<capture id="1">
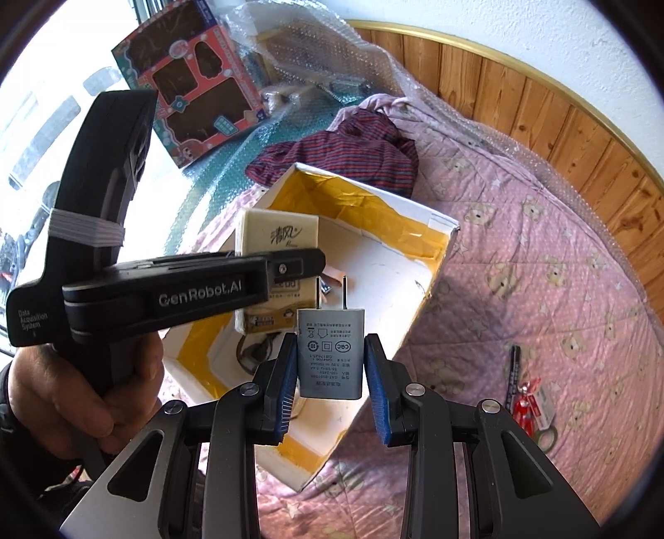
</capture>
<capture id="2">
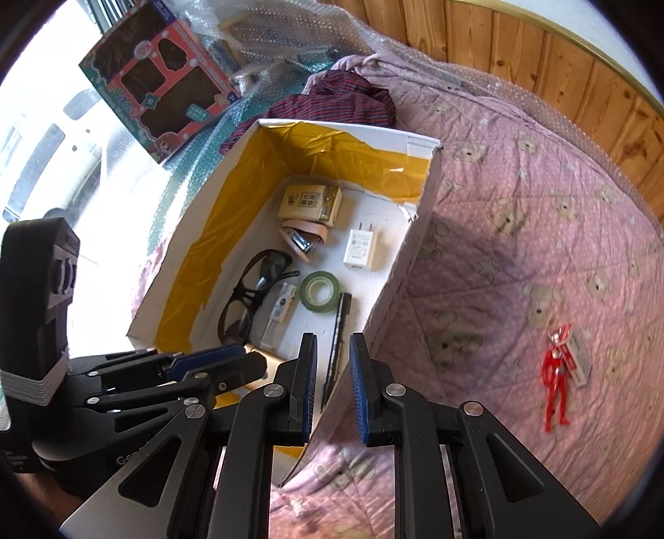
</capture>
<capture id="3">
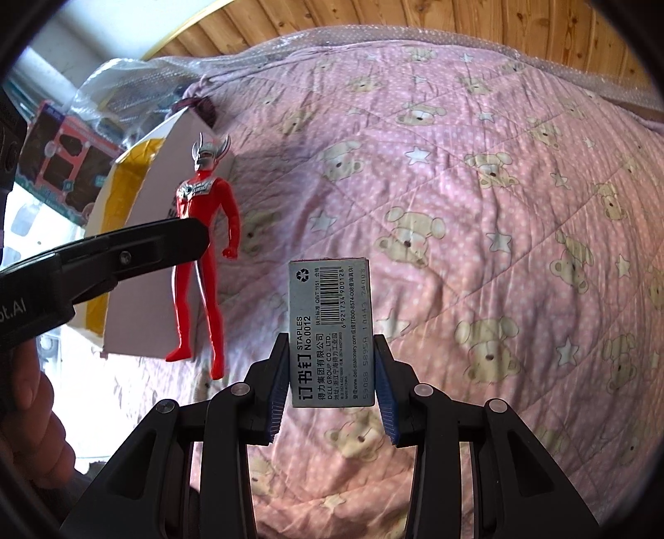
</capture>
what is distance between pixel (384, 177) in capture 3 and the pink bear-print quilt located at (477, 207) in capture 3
Approximately 10.3 cm.
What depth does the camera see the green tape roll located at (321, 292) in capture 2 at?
Approximately 30.5 cm.
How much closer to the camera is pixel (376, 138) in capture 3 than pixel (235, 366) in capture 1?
6.4 cm.
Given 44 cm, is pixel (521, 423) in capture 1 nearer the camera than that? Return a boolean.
True
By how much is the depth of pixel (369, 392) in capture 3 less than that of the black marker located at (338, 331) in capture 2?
17.0 cm.
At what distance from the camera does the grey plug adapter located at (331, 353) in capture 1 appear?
Approximately 10.9 cm.
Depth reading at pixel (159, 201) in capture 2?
Approximately 48.2 cm.
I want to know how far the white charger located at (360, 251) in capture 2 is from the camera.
Approximately 28.9 cm.
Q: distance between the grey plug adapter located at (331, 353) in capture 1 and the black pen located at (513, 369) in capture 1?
Approximately 31.5 cm.
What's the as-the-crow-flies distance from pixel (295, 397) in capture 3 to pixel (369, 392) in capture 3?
Approximately 3.3 cm.
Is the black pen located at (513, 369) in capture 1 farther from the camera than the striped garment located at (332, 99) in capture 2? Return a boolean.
False
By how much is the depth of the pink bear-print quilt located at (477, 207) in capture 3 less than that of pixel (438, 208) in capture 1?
18.5 cm.
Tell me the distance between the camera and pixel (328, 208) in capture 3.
Approximately 26.8 cm.
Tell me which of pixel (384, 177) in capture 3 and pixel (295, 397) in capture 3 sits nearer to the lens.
Pixel (295, 397) in capture 3.
